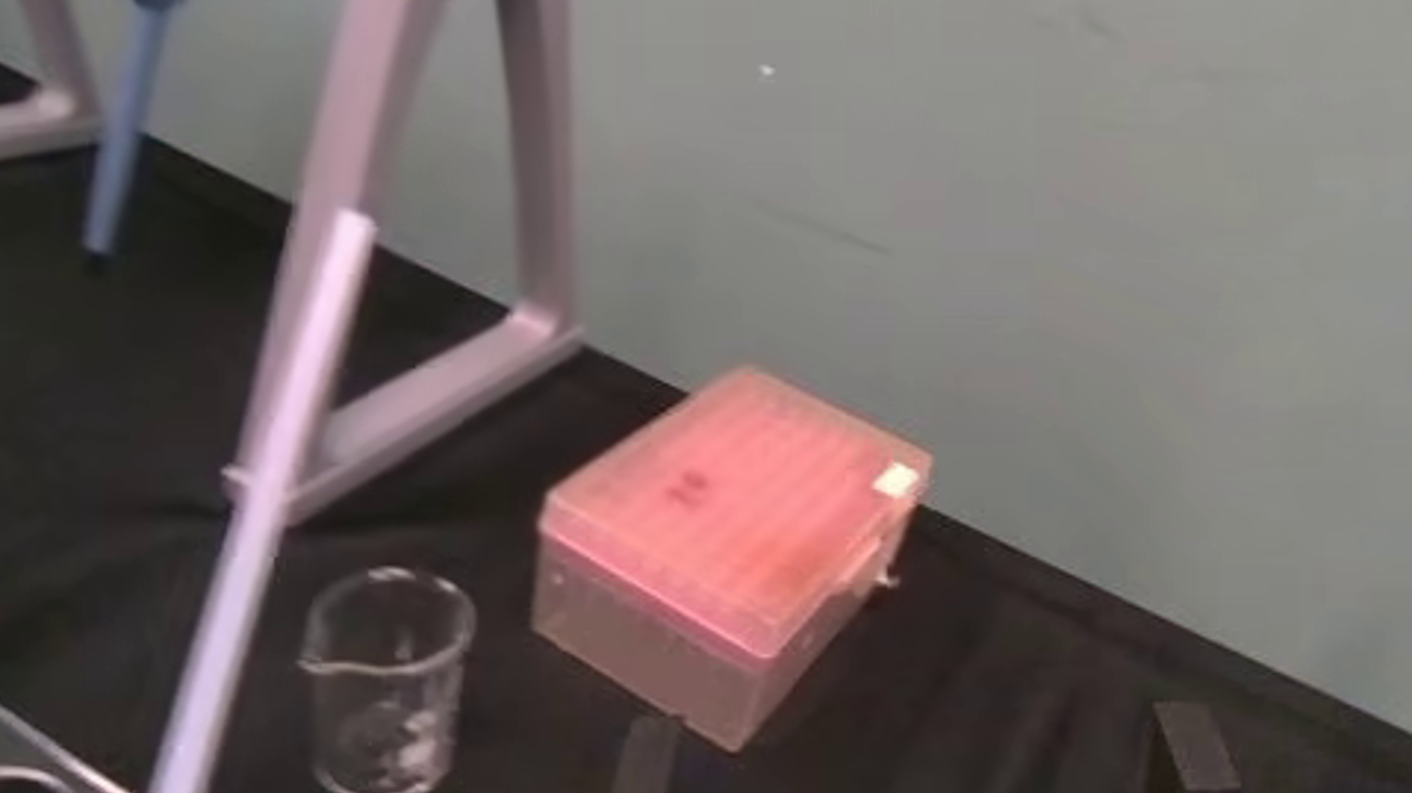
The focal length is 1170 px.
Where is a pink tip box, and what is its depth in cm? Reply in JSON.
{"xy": [706, 555], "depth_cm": 33.8}
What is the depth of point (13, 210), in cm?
49.2
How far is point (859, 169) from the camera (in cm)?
73.4
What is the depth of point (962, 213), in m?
0.72
